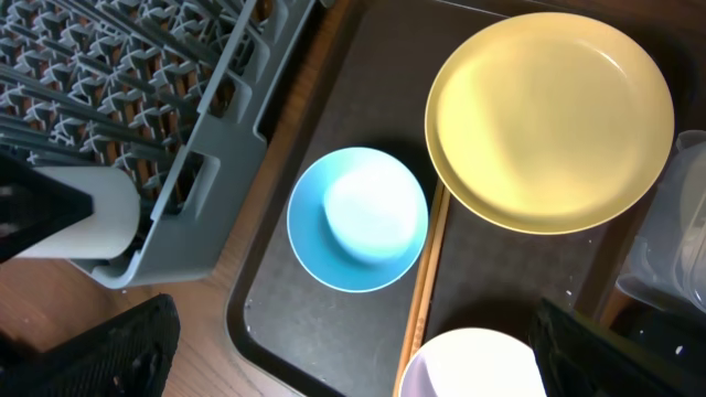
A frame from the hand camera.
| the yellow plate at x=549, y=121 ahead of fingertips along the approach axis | 9.3 inches. |
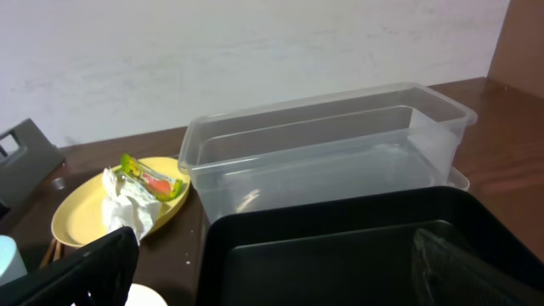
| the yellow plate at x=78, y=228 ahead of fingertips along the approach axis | 8.4 inches. |
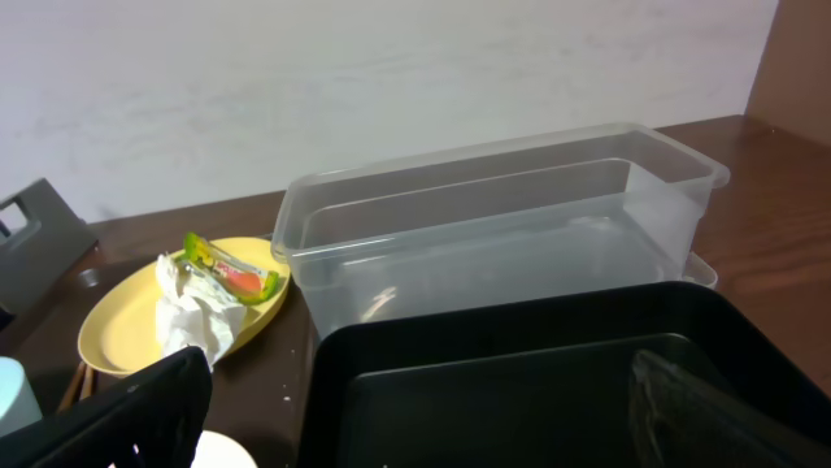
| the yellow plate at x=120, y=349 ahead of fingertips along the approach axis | 8.3 inches. |
